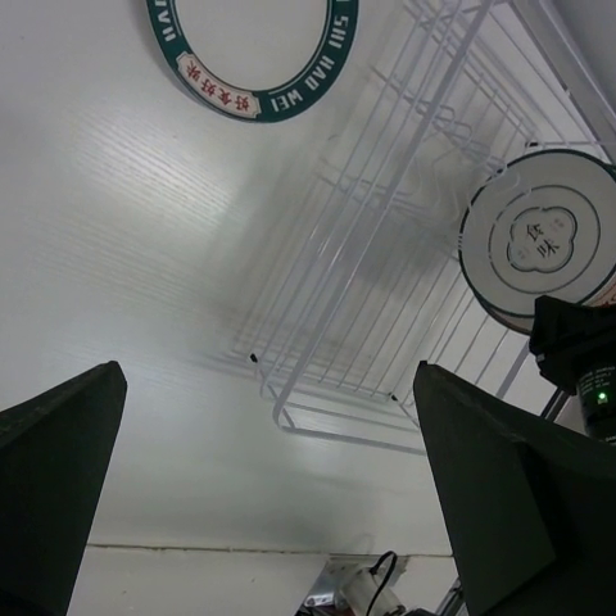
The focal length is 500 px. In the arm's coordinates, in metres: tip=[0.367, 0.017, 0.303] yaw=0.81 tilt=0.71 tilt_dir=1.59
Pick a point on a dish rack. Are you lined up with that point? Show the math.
Dish rack: pixel (368, 298)
Where the gripper would land if lowered straight down: (80, 208)
Offset right in the picture ~ 0.292 m
Offset up in the picture ~ -0.137 m
Picture right, in the arm's axes = (cos(yaw), sin(yaw)) = (cos(0.81), sin(0.81)) = (0.689, 0.724)
Picture up, in the arm's axes = (-sin(yaw), cos(yaw)) = (-0.724, 0.689)
Move = offset right * picture right + offset up * picture up = 0.292 * (0.689, 0.724) + (-0.137) * (-0.724, 0.689) = (0.300, 0.117) m
Goal = tip + move = (0.367, 0.017) + (0.300, 0.117) = (0.667, 0.134) m
Length of the move = sqrt(0.300**2 + 0.117**2) = 0.322 m
Lined up (within 0.02 m)? 0.322 >= 0.02, so no
